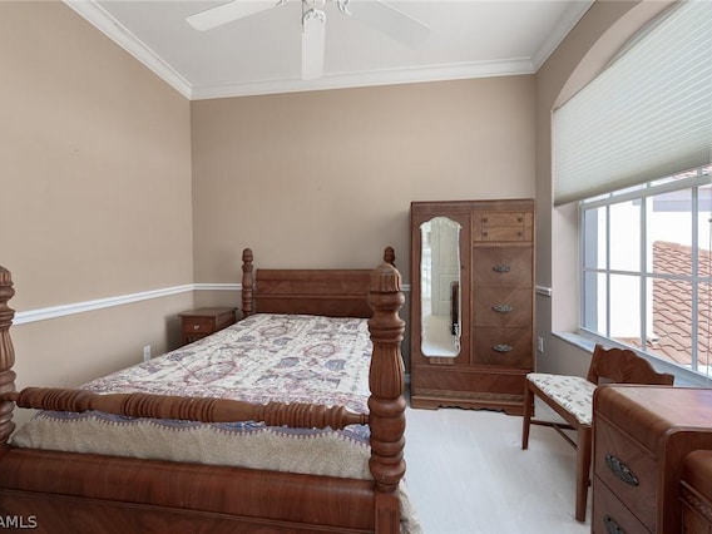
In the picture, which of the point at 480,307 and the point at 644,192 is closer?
the point at 644,192

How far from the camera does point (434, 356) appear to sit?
267cm

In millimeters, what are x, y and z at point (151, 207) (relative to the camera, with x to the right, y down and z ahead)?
(-1815, -526, 2748)

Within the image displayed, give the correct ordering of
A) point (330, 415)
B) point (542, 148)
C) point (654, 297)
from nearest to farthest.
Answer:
point (330, 415) → point (654, 297) → point (542, 148)

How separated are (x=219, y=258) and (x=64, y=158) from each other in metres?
1.54

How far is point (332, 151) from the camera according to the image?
3189 millimetres

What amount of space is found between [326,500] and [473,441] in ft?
5.23

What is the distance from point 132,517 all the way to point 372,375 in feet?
3.01

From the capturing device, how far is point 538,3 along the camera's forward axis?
2239 mm

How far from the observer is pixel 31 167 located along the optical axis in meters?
1.79

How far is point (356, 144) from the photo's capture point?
3161 millimetres

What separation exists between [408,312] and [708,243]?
6.66 feet

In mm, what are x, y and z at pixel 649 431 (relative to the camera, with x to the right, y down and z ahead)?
(744, 418, 817)

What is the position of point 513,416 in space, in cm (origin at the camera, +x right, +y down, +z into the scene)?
(124, 118, 252)

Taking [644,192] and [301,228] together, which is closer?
[644,192]

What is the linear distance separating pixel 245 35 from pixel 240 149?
1063mm

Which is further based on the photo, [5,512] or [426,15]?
[426,15]

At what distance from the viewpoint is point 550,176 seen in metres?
2.77

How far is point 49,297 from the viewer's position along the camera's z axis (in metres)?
1.90

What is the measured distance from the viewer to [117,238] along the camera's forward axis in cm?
238

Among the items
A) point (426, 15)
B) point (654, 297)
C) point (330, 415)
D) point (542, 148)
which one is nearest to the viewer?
point (330, 415)

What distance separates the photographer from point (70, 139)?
2.02 metres

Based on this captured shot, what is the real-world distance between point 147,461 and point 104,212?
1.98 meters
